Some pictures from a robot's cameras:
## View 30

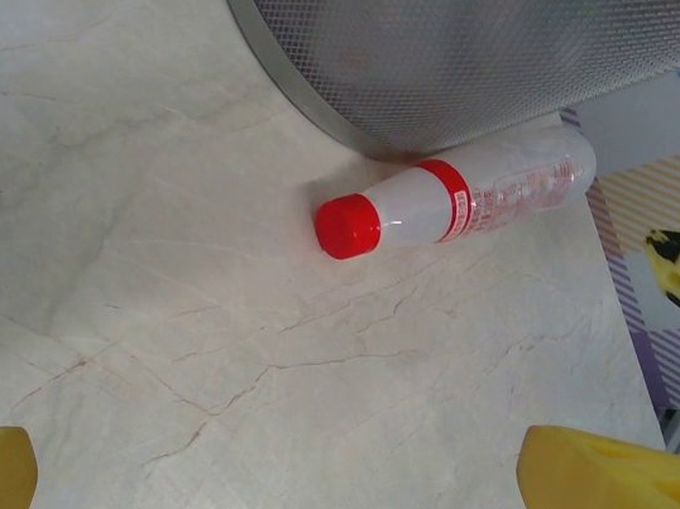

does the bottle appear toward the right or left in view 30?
right
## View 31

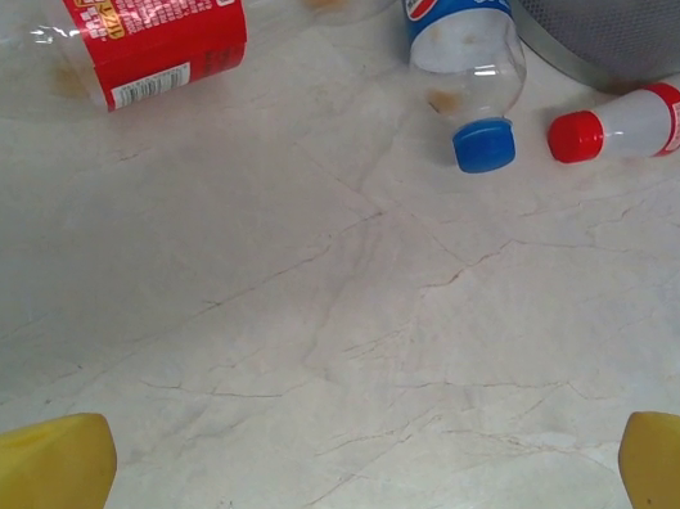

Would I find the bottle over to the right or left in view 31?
right
